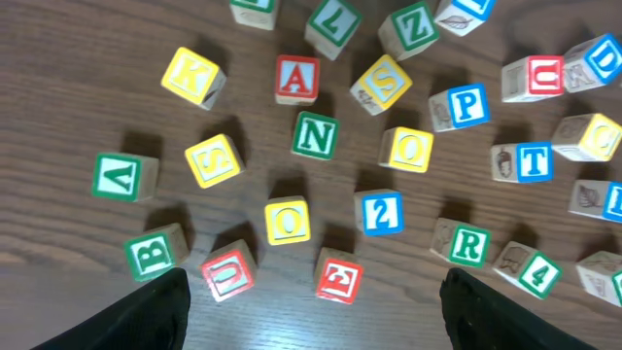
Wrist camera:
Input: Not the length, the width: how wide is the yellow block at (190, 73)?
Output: About 31 mm.
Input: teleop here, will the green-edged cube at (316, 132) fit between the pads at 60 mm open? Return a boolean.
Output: True
